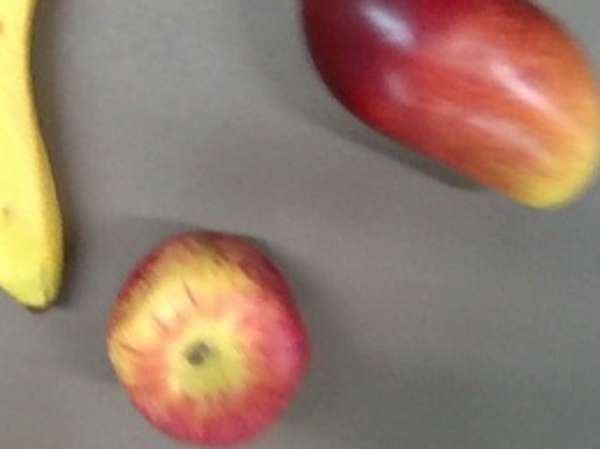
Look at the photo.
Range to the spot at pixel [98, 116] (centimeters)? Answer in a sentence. The spot at pixel [98, 116] appears at a camera distance of 34.2 centimetres.
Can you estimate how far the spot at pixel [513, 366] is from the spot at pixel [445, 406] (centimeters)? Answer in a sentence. The distance separating the spot at pixel [445, 406] and the spot at pixel [513, 366] is roughly 3.1 centimetres.
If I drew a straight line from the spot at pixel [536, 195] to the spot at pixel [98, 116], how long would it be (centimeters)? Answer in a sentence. The distance separating the spot at pixel [536, 195] and the spot at pixel [98, 116] is roughly 16.4 centimetres.
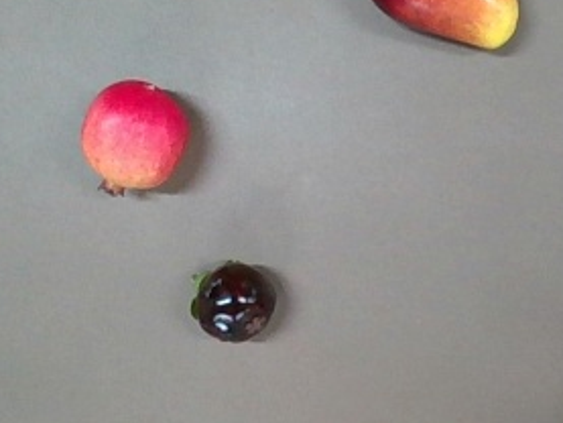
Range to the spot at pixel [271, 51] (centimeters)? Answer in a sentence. The spot at pixel [271, 51] appears at a camera distance of 63.0 centimetres.
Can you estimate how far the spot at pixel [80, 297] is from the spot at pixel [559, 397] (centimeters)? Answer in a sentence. The distance separating the spot at pixel [559, 397] and the spot at pixel [80, 297] is roughly 39.9 centimetres.
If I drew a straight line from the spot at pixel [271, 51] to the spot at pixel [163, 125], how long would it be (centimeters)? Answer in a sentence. The distance separating the spot at pixel [271, 51] and the spot at pixel [163, 125] is roughly 10.4 centimetres.
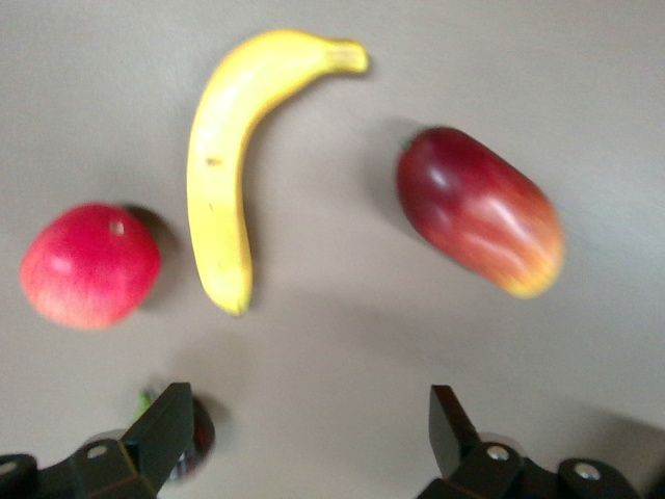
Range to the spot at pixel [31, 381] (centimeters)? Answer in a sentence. The spot at pixel [31, 381] appears at a camera distance of 33.3 centimetres.
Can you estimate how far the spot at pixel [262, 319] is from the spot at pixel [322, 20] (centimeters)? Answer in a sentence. The distance separating the spot at pixel [322, 20] and the spot at pixel [262, 319] is roughly 20.8 centimetres.
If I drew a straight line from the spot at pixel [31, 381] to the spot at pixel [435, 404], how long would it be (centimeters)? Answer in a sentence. The distance separating the spot at pixel [31, 381] and the spot at pixel [435, 404] is roughly 35.2 centimetres.
